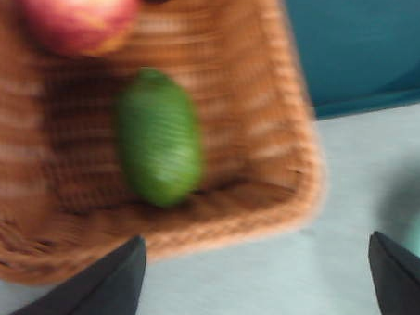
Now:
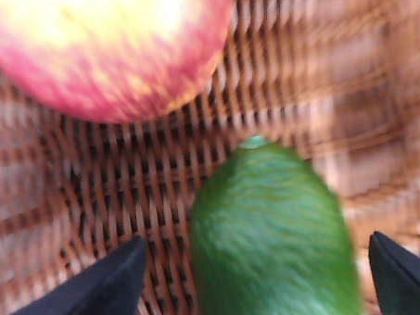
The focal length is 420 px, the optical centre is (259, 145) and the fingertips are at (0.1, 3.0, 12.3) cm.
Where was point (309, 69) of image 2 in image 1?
[177, 55]
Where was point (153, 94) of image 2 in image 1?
[99, 30]
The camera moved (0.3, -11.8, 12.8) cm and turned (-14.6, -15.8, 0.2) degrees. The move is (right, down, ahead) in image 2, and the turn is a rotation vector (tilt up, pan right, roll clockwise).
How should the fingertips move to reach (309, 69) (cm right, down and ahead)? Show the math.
In image 1: (177, 55)
Lens distortion: small
Without the rotation = (177, 55) rotated by (14.6, 15.8, -0.2) degrees = (292, -64)
Shift in y = -64 - 69 = -133 px
Pixels from centre = -64 - 145 = -209 px
Depth = (focal length · move down - pixels from centre · move ahead) / shift = (420 · (-11.8) - (-209) · 12.8) / (-133) = (-4956 - (-2675.2)) / (-133) = -2280.8 / (-133) = 17.1 cm
Right of the camera = (x - centre x) · depth / focal length = (309 - 259) · 17.1 / 420 = 2.0 cm
Down from the camera = (y - centre y) · depth / focal length = (69 - 145) · 17.1 / 420 = -3.1 cm
Offset = (right, down, depth) - fingertips = (2.0, -3.1, 17.1) - (0.1, 3.0, 12.3) = (1.9, -6.1, 4.8) cm
Would the fingertips close on that exact spot? no
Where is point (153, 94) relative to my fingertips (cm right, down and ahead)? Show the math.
In image 1: (99, 30)
Lens distortion: small
Without the rotation = (99, 30) rotated by (14.6, 15.8, -0.2) degrees = (212, -84)
Shift in y = -84 - 94 = -178 px
Pixels from centre = -84 - 145 = -229 px
Depth = (focal length · move down - pixels from centre · move ahead) / shift = (420 · (-11.8) - (-229) · 12.8) / (-178) = (-4956 - (-2931.2)) / (-178) = -2024.8 / (-178) = 11.4 cm
Right of the camera = (x - centre x) · depth / focal length = (153 - 259) · 11.4 / 420 = -2.9 cm
Down from the camera = (y - centre y) · depth / focal length = (94 - 145) · 11.4 / 420 = -1.4 cm
Offset = (right, down, depth) - fingertips = (-2.9, -1.4, 11.4) - (0.1, 3.0, 12.3) = (-3.0, -4.4, -0.9) cm
Would the fingertips close on that exact spot? no
